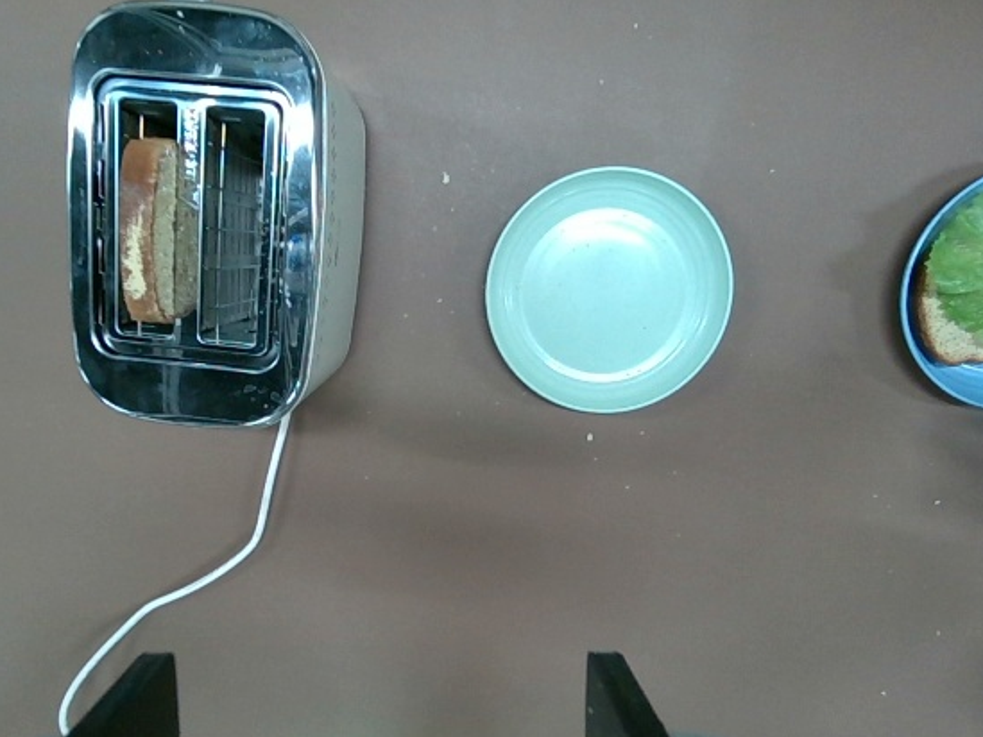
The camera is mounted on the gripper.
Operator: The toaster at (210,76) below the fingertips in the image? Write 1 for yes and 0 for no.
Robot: 0
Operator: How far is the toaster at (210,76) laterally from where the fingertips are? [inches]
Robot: 4.5 to the left
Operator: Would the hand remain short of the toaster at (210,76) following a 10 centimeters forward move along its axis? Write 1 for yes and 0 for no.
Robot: 1
